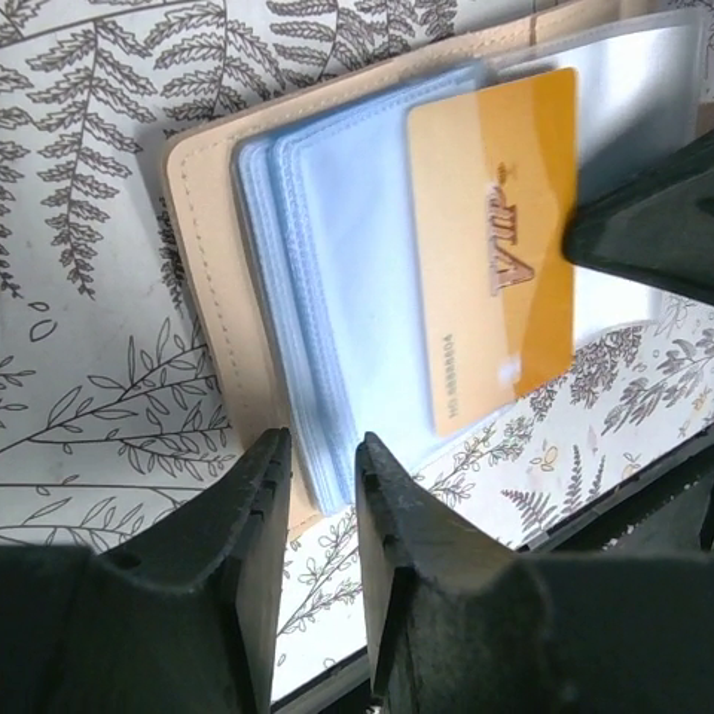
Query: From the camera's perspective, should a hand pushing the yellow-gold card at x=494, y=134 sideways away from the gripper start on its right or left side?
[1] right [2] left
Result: [2]
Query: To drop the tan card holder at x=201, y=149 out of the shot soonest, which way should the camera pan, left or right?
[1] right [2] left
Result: [1]
